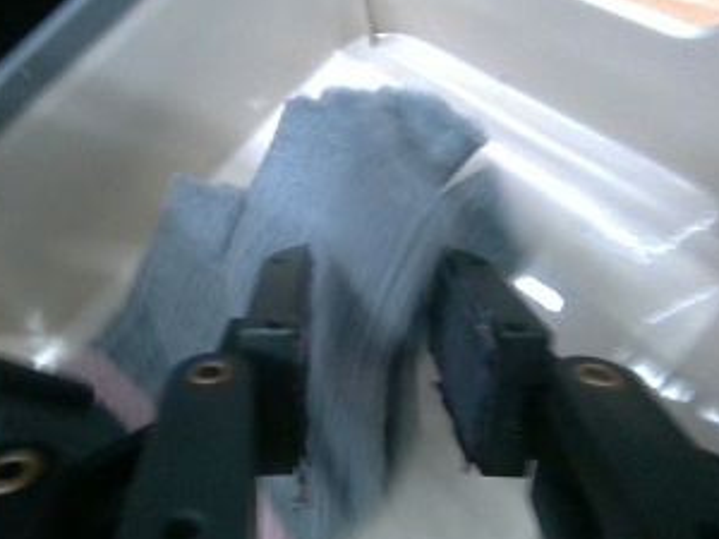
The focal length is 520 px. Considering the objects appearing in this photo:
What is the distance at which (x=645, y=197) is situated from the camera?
181mm

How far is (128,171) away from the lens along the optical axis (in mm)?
184

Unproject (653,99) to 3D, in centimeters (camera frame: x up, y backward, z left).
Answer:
(5.2, -16.5, -8.9)

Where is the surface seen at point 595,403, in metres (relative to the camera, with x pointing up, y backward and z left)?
(-0.017, -0.066, -0.029)

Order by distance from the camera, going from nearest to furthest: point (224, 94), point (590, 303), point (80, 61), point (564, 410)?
point (564, 410), point (80, 61), point (590, 303), point (224, 94)

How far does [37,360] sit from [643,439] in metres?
0.209

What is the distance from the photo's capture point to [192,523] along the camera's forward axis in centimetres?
4.7

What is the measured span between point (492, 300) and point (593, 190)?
0.396 ft

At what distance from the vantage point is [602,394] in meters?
0.068

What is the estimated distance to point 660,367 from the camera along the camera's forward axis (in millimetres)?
163

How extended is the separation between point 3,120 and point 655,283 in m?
0.205

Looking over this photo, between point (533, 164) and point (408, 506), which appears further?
point (533, 164)

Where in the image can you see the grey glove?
(353,209)

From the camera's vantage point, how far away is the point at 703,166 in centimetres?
17.1

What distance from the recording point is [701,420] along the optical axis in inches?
6.20

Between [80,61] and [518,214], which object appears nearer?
[80,61]

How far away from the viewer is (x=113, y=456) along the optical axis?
6.2cm

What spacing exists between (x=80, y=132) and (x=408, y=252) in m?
0.122
